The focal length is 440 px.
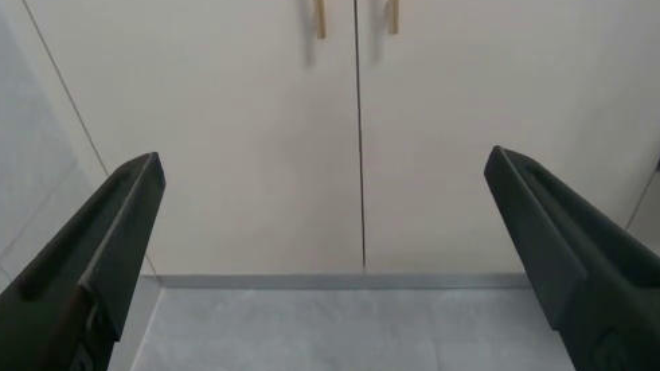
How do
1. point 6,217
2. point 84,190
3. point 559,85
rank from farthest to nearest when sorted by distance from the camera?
point 84,190 > point 559,85 > point 6,217

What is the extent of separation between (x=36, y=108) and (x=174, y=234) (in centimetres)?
30.2

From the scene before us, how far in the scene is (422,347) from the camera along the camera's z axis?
80.8 centimetres

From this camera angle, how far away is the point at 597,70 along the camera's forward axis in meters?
0.564

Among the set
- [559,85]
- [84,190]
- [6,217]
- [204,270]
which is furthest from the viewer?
[204,270]

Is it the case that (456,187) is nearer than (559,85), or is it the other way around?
(559,85)

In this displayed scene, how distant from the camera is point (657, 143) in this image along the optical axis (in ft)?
2.074

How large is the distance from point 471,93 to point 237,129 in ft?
1.062

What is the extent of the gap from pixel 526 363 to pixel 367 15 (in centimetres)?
64.2

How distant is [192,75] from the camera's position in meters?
0.564

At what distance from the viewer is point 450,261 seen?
0.799 m

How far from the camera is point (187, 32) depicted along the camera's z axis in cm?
52.8

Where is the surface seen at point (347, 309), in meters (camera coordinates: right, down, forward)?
(0.032, 0.251, 0.879)

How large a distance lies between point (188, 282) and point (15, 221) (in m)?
0.445

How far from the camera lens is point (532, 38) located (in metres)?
0.538

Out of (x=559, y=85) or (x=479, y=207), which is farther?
(x=479, y=207)

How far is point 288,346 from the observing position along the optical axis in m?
0.824

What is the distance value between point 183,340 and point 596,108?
2.631 ft

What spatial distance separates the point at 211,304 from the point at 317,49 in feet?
1.981

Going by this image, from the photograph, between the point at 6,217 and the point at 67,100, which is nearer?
the point at 6,217

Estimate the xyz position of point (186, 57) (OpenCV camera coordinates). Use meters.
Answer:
(-0.188, -0.167, 0.548)

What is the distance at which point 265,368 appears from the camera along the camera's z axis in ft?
2.592

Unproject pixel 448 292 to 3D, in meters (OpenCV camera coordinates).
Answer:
(0.235, 0.216, 0.897)
